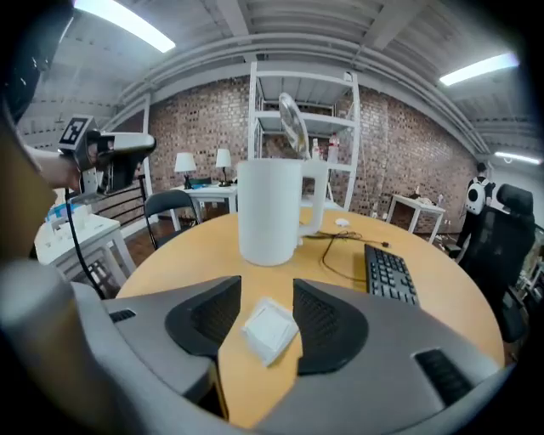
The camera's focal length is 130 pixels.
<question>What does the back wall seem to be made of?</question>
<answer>Brick.</answer>
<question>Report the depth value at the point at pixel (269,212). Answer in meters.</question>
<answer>0.22 m.</answer>
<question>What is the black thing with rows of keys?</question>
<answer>It is a computer keyboard.</answer>
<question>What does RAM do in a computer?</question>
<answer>It temporarily holds the data and programs the computer is currently using.</answer>
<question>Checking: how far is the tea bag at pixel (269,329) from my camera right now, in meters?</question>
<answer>0.15 m.</answer>
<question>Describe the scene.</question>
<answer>A gripper with dark finger pads reaches over a round, wood-coloured table in a large room. Various things sit on the table, and there are chairs, smaller tables and shelving around it. Long bright lights hang from the ceiling.</answer>
